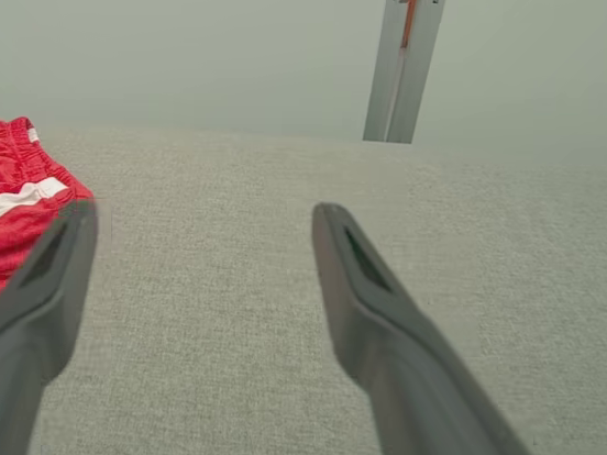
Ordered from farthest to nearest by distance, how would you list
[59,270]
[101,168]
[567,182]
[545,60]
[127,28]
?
[545,60]
[127,28]
[567,182]
[101,168]
[59,270]

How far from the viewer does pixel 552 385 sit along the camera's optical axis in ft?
0.998

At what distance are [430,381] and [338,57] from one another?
80.6 centimetres

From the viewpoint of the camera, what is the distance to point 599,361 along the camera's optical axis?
32.3cm

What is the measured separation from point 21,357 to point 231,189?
36.6 cm

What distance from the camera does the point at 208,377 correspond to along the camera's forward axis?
0.897 feet

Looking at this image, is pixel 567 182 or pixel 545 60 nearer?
pixel 567 182

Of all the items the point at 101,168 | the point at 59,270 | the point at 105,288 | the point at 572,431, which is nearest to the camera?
the point at 59,270

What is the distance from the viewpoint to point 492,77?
0.863 metres

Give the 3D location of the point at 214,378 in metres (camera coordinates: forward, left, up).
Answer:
(0.274, 0.045, -0.077)

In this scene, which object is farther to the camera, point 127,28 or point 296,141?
point 127,28

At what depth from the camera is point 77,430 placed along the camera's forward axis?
0.785 ft

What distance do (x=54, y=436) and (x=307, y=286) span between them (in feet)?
0.551

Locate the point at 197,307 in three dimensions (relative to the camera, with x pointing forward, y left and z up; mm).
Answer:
(311, 62, -47)

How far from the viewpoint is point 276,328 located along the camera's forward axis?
1.006 feet

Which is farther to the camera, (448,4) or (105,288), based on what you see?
(448,4)

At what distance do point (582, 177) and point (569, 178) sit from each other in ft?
0.054

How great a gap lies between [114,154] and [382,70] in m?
0.503

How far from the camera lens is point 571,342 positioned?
332 millimetres

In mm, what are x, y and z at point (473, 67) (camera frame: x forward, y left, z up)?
(854, -248, 241)

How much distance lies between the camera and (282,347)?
11.70 inches

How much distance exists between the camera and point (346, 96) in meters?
0.862

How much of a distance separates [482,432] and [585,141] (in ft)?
3.163
